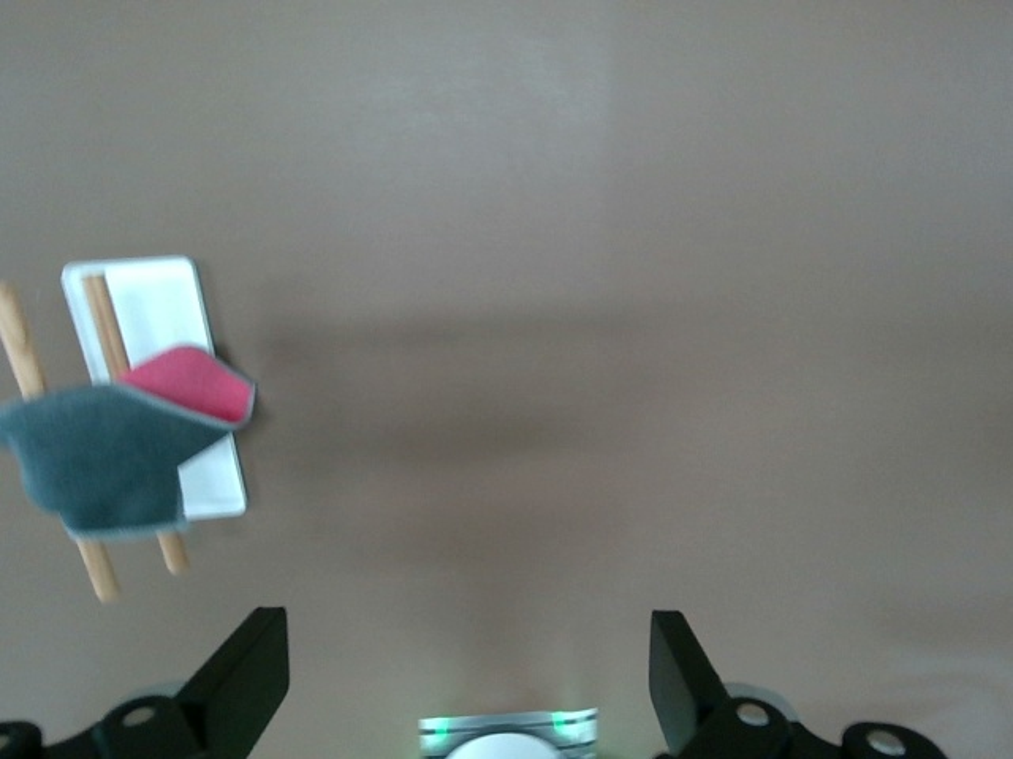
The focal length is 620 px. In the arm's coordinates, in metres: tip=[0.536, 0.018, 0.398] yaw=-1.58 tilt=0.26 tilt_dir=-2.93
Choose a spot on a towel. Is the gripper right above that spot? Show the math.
Towel: pixel (100, 451)
Going straight down, the gripper lands at: (472, 306)
Error right in the picture: about -0.259 m
Error up in the picture: about -0.063 m
Picture right, in the arm's axes = (cos(yaw), sin(yaw)) = (cos(-1.58), sin(-1.58)) = (-0.009, -1.000)
Picture up, in the arm's axes = (-sin(yaw), cos(yaw)) = (1.000, -0.009)
Move = error right * picture right + error up * picture up = -0.259 * (-0.009, -1.000) + (-0.063) * (1.000, -0.009) = (-0.061, 0.260) m
Target = tip + move = (0.536, 0.018) + (-0.061, 0.260) = (0.475, 0.278) m
Length of the move = sqrt((-0.061)^2 + 0.260^2) = 0.267 m
Lined up (within 0.02 m)? 0.267 >= 0.02, so no
